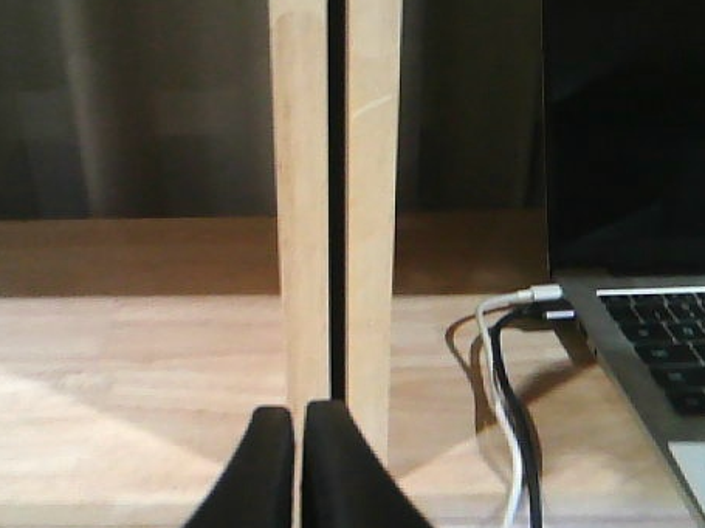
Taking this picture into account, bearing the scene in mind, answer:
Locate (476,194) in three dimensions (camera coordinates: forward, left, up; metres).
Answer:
(0.672, -0.106, 0.060)

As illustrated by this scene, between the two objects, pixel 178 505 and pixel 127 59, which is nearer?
pixel 178 505

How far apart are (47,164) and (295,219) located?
467mm

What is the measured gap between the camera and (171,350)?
0.42 metres

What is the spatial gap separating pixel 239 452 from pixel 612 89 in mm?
447

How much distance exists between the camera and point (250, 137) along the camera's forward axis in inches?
26.24

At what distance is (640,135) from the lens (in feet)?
1.59

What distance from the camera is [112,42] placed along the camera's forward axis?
0.62 metres

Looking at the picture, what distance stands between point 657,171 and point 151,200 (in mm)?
413

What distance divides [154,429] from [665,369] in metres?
0.25

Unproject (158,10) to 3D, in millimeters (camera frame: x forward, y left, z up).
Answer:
(614, 156, 205)

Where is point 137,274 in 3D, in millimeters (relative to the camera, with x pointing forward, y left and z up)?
(501, 143, -7)

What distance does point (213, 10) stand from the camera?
61.9 centimetres

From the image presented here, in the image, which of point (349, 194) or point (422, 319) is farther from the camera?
point (422, 319)

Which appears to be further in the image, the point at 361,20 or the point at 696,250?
the point at 696,250

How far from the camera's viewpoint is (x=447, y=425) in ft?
1.24

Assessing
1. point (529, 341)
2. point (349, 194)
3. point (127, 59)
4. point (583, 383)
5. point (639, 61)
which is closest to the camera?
point (349, 194)

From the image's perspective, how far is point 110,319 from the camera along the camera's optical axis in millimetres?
445

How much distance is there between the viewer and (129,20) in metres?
0.62

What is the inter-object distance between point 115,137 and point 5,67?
0.10 m

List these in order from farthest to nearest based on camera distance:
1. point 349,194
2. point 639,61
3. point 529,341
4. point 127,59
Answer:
point 127,59 > point 639,61 > point 529,341 > point 349,194

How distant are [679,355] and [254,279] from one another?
0.25 meters

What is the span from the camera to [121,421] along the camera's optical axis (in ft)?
1.19
